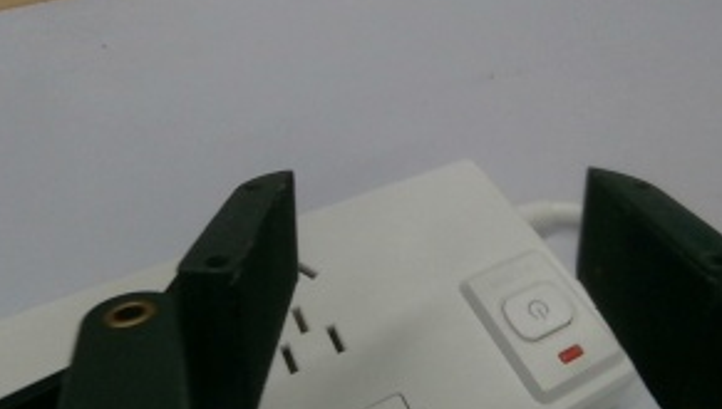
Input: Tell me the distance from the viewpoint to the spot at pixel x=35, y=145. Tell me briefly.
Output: Around 22.2 centimeters.
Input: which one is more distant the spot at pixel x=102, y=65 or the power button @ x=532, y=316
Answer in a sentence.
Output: That's the spot at pixel x=102, y=65.
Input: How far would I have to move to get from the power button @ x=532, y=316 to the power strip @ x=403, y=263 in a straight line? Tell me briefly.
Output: 3.8 centimeters
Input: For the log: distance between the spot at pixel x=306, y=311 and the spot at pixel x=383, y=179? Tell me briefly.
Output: ~7.8 centimeters
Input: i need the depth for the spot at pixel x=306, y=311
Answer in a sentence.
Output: Its depth is about 14.7 centimeters.
